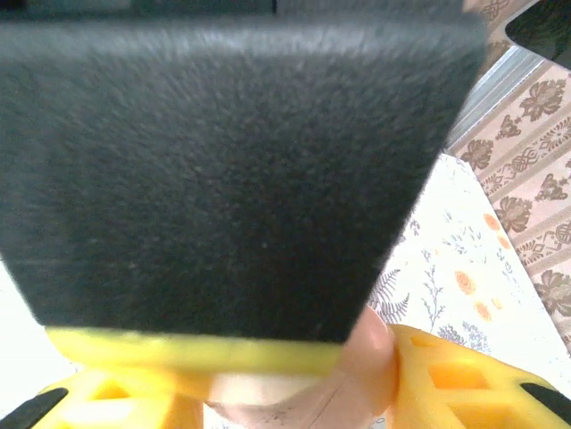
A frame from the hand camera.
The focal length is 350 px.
Work out how far the case at [357, 380] is from the camera's viewpoint. Answer in meters.
Somewhere near 0.071 m.

camera to point [67, 222] distance pls
Answer in meters.
I'd say 0.045 m.

Which is at less depth: point [521, 120] or point [366, 333]?
Going with point [366, 333].

Which is more close to camera, point [496, 180] or point [521, 349]?
The closer one is point [521, 349].

How far away from the viewer does point [338, 405] sit? Answer in meters.
Estimated at 0.075 m.

Is point [112, 399] more distant from the camera than 0.12 m? Write 1 for yes and 0 for no.
0

